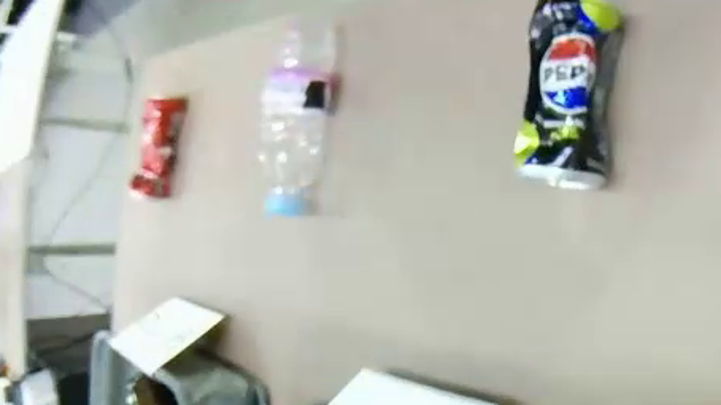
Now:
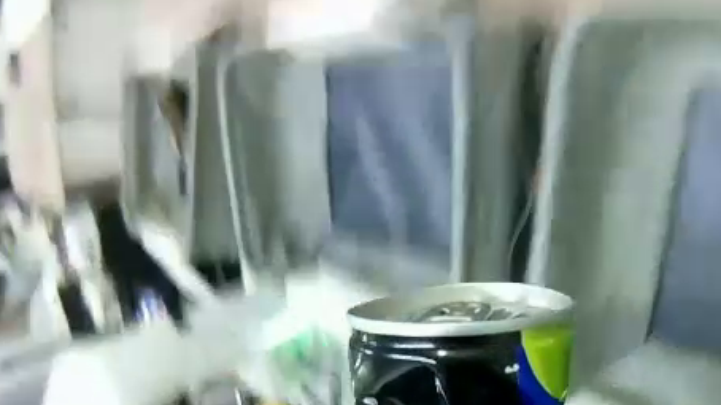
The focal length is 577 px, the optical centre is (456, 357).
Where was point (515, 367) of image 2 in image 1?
moved
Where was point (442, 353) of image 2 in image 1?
moved
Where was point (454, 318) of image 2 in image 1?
moved
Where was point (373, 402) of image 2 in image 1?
moved
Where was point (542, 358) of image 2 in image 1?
moved
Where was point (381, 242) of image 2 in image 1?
out of view
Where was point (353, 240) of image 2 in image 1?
out of view
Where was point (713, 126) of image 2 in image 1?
out of view
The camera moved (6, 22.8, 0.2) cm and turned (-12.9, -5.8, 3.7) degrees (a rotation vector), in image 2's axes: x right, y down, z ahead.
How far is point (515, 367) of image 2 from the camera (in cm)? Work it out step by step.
Same point in image 1: it moved, so can't triangulate
Estimated depth: about 11.2 cm
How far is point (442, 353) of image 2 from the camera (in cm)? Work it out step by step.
Same point in image 1: it moved, so can't triangulate
Estimated depth: about 11.1 cm
